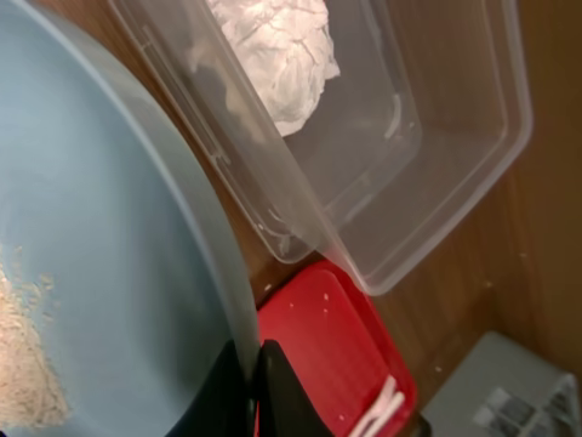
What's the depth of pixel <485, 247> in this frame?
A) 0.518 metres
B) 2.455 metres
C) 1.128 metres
A)
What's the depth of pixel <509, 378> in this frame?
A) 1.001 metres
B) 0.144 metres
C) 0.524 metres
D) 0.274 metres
C)
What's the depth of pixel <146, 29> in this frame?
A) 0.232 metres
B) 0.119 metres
A)
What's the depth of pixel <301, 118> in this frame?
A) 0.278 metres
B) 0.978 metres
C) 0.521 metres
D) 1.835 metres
A)
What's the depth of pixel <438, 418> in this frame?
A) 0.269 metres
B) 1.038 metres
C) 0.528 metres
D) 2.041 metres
C)
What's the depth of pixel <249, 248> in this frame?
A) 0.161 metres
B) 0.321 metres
B)
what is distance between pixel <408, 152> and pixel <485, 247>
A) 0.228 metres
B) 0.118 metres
A)
